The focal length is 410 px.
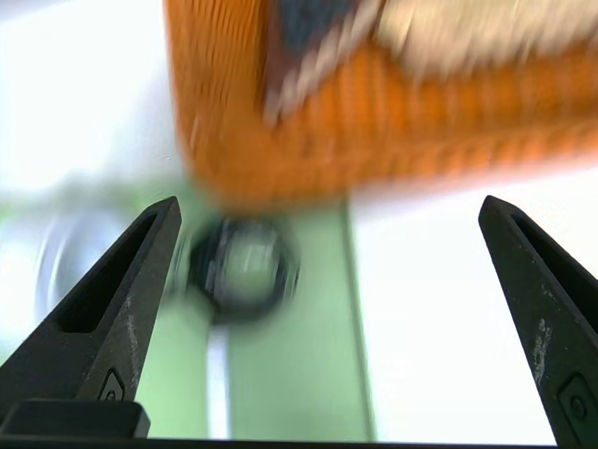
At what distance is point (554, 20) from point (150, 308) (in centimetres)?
31.1

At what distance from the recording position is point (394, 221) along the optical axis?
29.2cm

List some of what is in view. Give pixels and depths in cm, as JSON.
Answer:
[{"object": "cup", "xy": [243, 271], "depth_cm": 29.9}]

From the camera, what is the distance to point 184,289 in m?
0.307

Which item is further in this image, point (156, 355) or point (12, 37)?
point (12, 37)

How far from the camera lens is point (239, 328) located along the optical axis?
30.0cm

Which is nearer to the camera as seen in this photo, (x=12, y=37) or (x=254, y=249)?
(x=254, y=249)

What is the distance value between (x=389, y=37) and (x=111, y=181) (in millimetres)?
242

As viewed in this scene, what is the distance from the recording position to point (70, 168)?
33.9cm

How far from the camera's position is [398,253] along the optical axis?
289 millimetres

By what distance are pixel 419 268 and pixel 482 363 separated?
7.7 centimetres

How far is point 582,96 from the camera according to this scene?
0.914 ft

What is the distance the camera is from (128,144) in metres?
0.332

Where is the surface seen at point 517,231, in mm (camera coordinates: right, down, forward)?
(57, 2, 107)

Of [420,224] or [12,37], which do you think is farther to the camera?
[12,37]

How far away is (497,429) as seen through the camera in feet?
0.899

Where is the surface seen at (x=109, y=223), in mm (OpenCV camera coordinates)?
(-154, -1, 328)

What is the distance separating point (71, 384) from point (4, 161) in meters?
0.368
